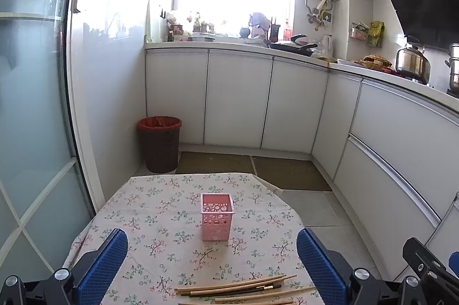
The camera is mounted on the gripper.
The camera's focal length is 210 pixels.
<question>I'm curious, is the pink basket at [216, 226] narrower than 10 cm?
(A) No
(B) Yes</question>
<answer>(B) Yes</answer>
<question>Relative to the camera, is the brown waste bin at [158, 131] closer or farther than the pink basket at [216, 226]?
(A) closer
(B) farther</question>
<answer>(B) farther</answer>
<question>Moving the pink basket at [216, 226] toward the brown waste bin at [158, 131]: up or down, as seen in the picture?
(A) up
(B) down</question>
<answer>(A) up</answer>
